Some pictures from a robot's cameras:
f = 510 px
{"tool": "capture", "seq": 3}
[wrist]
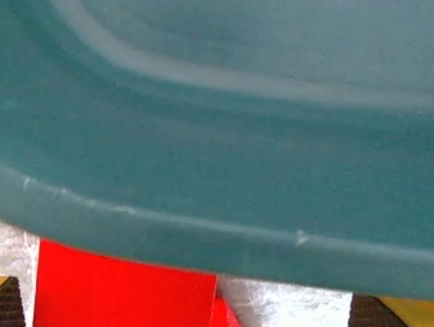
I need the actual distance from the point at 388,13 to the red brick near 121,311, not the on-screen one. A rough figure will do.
~3 in.
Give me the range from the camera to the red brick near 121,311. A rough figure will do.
~3 in.
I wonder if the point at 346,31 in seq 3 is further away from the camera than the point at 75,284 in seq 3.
Yes.
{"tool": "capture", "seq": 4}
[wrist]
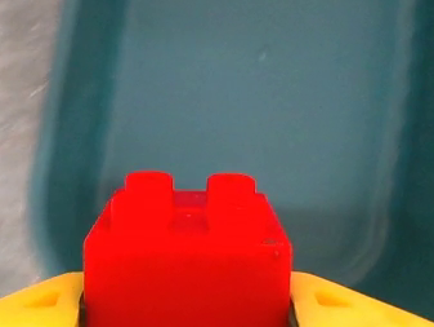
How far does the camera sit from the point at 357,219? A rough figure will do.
~10 in.
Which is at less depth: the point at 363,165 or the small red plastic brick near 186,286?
The small red plastic brick near 186,286.
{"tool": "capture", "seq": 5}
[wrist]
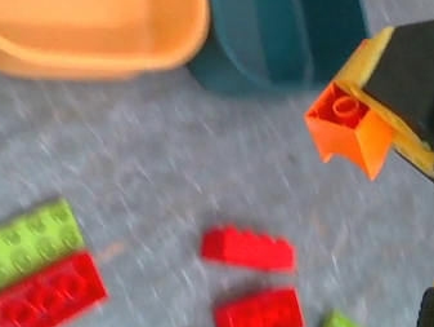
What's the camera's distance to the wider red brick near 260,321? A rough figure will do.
~15 in.
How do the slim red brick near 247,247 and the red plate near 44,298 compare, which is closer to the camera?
The red plate.
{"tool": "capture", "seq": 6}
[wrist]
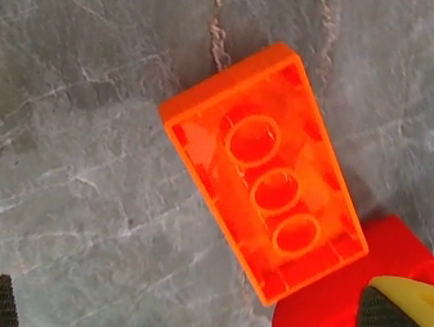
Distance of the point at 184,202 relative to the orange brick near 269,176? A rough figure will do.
~1 in.
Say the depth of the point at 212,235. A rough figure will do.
~6 in.
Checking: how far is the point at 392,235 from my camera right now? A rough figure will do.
~6 in.
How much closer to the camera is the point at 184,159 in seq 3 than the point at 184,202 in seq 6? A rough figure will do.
3 in.
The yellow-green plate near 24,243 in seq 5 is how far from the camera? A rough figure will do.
~12 in.
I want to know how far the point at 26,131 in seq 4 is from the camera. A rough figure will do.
~9 in.
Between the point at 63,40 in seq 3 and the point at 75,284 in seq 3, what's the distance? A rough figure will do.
~2 in.
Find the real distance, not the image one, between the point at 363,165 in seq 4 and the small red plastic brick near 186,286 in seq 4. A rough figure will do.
~7 in.
